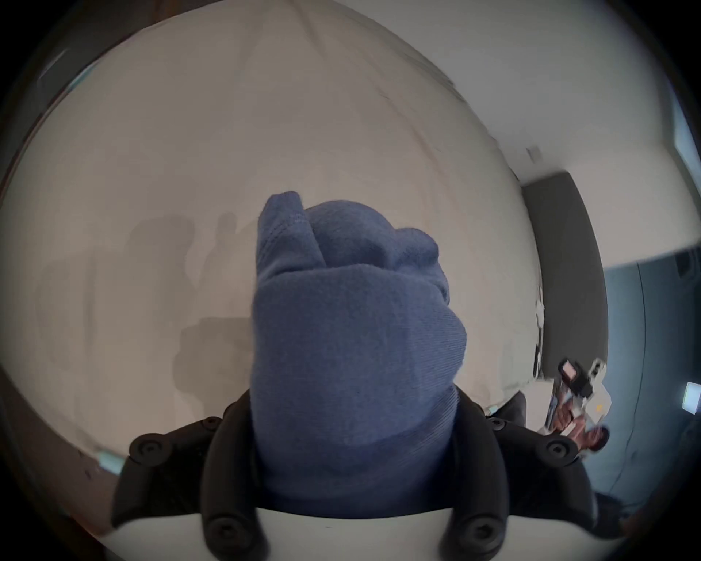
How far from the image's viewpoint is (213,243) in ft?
0.406

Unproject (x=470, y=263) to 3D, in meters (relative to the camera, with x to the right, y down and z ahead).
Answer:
(0.195, -0.029, 0.304)

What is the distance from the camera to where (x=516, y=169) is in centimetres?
116.0

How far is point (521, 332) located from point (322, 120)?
77.2 cm

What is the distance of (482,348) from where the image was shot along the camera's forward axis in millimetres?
309

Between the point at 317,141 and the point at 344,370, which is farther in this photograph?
the point at 317,141

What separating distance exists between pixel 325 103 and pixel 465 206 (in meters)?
0.299

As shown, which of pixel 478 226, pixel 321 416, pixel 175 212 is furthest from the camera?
pixel 478 226

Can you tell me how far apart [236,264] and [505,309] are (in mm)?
544

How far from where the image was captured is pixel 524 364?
1.801 feet

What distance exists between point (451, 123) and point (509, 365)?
27.33 inches

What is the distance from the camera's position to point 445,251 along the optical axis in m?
0.261

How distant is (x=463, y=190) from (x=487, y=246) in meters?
0.128

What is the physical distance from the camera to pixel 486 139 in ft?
2.471

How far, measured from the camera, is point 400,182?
22.8 centimetres

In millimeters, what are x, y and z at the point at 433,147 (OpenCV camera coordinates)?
(153, -247, 313)

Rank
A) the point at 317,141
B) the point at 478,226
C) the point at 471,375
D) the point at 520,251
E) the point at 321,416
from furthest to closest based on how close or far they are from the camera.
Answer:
the point at 520,251 → the point at 478,226 → the point at 471,375 → the point at 317,141 → the point at 321,416

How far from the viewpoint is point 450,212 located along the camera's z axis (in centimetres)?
29.0

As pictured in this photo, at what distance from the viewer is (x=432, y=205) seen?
0.854 feet

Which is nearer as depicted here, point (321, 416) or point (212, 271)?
point (321, 416)

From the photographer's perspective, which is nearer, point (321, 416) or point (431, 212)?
point (321, 416)

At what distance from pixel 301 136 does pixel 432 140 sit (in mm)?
288

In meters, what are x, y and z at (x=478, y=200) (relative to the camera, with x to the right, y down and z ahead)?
(0.296, -0.188, 0.400)
